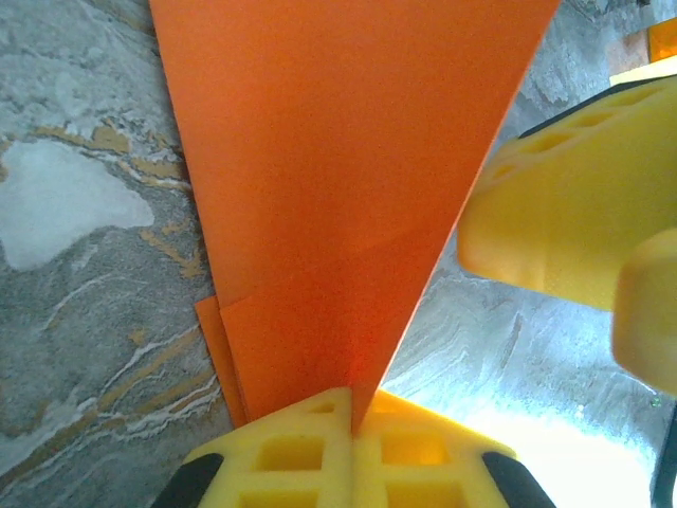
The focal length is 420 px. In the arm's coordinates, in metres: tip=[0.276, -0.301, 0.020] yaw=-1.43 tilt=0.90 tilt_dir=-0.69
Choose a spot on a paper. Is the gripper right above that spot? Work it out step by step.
Paper: pixel (339, 160)
Where the gripper would land: (331, 405)
Gap right in the picture ≈ -0.011 m
Gap up in the picture ≈ 0.053 m
Picture right, in the arm's axes = (cos(yaw), sin(yaw)) = (cos(-1.43), sin(-1.43)) = (0.140, -0.990)
Picture up, in the arm's axes = (-sin(yaw), cos(yaw)) = (0.990, 0.140)
Move = gap right × picture right + gap up × picture up = -0.011 × (0.140, -0.990) + 0.053 × (0.990, 0.140) = (0.051, 0.018) m
New position = tip + move = (0.276, -0.301) + (0.051, 0.018) = (0.327, -0.283) m
Distance to move = √(0.051² + 0.018²) = 0.054 m
Lined up (within 0.02 m)? 0.054 ≥ 0.02, so no
